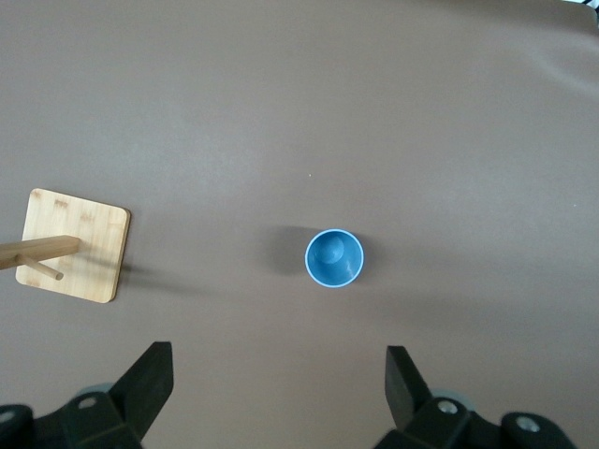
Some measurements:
claw tip to the light-blue cup at column 333, row 253 distance: 0.43m.
